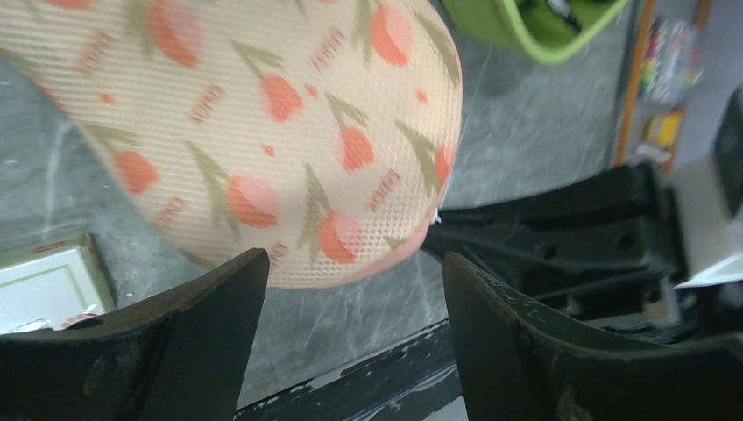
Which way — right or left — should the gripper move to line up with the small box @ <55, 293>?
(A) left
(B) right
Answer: (A) left
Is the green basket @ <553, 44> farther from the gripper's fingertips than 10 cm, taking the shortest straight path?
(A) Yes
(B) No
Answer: (A) Yes
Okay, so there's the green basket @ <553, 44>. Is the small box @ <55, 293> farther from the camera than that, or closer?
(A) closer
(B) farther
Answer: (A) closer
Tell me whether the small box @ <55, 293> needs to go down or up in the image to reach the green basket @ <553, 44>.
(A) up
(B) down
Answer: (A) up
